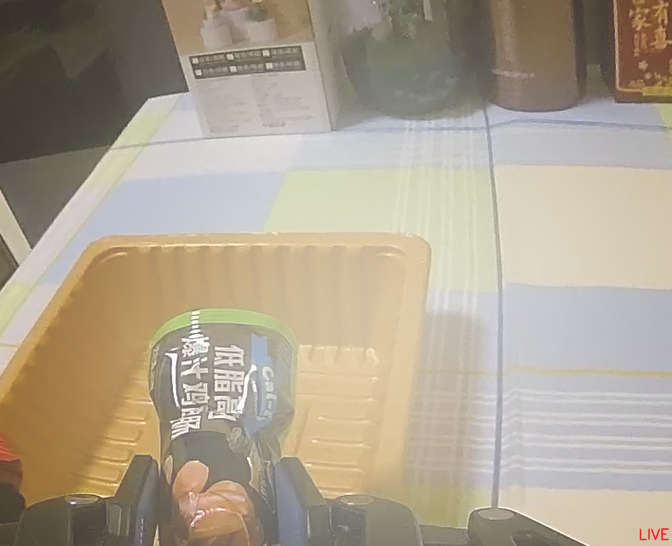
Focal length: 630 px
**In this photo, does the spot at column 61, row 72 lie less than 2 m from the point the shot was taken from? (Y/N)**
Y

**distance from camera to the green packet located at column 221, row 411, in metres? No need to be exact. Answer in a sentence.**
In camera coordinates, the green packet located at column 221, row 411 has a depth of 0.15 m.

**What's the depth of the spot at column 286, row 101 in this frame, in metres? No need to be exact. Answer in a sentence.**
The distance from the camera to the spot at column 286, row 101 is 0.58 m.

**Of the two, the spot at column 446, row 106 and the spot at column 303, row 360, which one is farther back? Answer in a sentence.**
Of the pair the spot at column 446, row 106 and the spot at column 303, row 360, the one farther out is the spot at column 446, row 106.

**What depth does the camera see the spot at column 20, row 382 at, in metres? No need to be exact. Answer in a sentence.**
Measured from the camera, the spot at column 20, row 382 is 0.30 m away.

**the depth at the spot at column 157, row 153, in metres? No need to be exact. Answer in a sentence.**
The estimated depth of the spot at column 157, row 153 from the camera is 0.62 m.

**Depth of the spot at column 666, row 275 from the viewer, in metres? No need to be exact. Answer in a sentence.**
Along the camera's viewing axis, the spot at column 666, row 275 is 0.38 m out.

